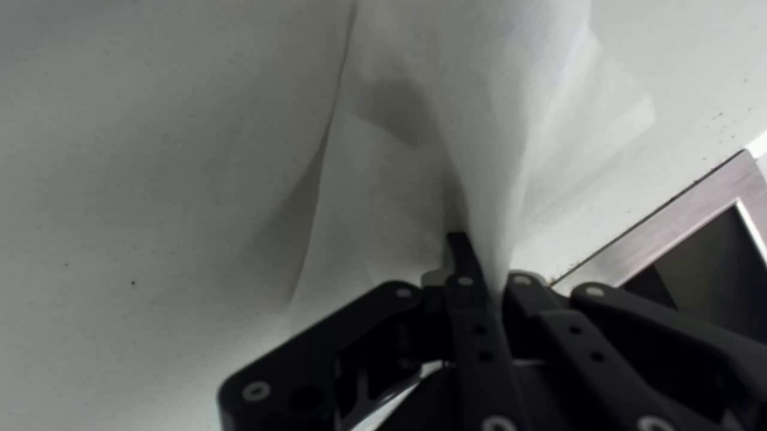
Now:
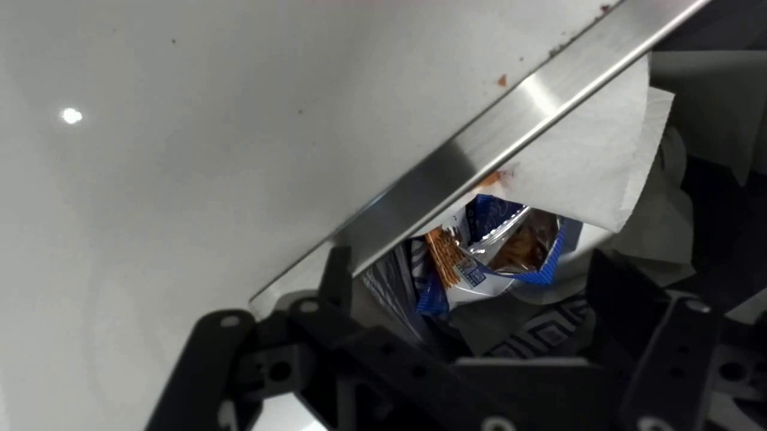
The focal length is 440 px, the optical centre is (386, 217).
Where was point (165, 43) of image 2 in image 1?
[123, 284]
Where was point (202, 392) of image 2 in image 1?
on the gripper
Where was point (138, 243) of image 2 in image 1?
out of view
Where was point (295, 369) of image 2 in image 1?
on the gripper
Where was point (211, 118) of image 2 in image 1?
[160, 360]
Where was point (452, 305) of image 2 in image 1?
out of view
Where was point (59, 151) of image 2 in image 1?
out of view
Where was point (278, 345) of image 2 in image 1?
on the gripper
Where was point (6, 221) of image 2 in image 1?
out of view
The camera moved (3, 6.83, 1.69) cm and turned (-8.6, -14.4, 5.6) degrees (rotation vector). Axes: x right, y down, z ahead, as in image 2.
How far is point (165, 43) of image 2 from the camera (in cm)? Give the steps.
In image 1: (123, 284)
Lens distortion: small
Corrected for the turn = (123, 284) rotated by (8.6, 14.4, -5.6) degrees = (262, 231)
Shift in y = 231 − 43 = 188 px
Pixels from centre = 231 − 217 = 14 px
Depth = (focal length × move down − pixels from centre × move ahead) / shift = (440 × 6.83 − 14 × 1.69) / 188 = (3005.2 − 23.66) / 188 = 2981.54 / 188 = 15.9 cm
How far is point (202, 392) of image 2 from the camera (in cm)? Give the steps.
In image 1: it moves with the camera, so can't triangulate
Depth ≈ 8.5 cm
